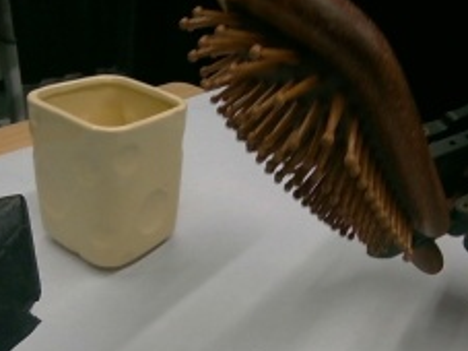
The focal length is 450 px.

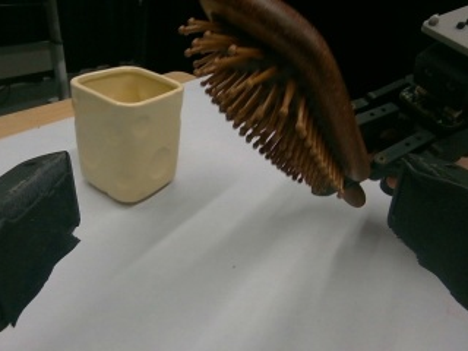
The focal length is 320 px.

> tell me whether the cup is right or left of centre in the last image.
left
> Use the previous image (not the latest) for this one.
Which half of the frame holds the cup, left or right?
left
